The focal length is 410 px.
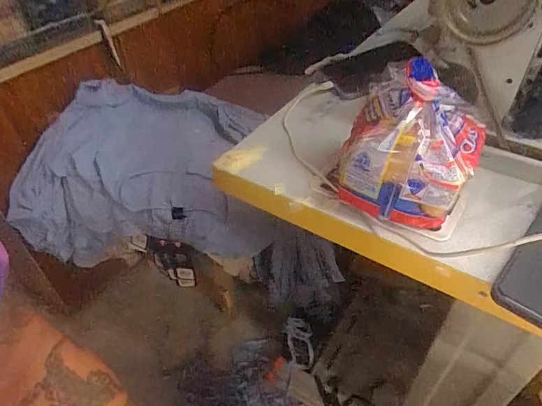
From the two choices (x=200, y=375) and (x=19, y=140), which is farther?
(x=200, y=375)

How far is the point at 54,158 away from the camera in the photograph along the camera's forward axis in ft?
2.590

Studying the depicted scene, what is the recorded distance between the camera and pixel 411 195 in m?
0.373

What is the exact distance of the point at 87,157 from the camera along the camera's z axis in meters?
0.790

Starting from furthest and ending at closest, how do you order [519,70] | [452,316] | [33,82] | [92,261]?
1. [92,261]
2. [33,82]
3. [452,316]
4. [519,70]

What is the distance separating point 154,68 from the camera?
1.122 metres

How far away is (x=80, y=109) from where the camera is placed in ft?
2.588

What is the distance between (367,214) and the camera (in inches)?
15.79

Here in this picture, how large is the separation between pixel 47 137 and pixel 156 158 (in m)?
0.218

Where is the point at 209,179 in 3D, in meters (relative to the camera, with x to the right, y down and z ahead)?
(-0.112, -0.043, 0.754)

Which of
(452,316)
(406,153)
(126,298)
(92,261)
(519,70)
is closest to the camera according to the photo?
(406,153)

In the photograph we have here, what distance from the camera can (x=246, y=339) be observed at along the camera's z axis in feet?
3.564

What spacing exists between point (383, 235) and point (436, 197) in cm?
5.9

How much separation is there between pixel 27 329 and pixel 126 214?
52.8 cm

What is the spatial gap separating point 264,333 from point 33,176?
0.659 meters

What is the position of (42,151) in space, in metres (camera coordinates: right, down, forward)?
(-0.442, -0.101, 0.797)

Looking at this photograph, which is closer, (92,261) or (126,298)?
(92,261)

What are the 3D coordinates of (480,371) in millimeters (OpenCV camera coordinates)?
(291, 235, 572)

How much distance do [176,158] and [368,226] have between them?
1.574 feet

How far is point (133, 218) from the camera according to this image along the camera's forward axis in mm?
786

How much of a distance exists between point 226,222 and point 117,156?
0.821ft

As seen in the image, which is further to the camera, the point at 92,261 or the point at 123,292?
the point at 123,292

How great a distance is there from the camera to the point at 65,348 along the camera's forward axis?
0.296m
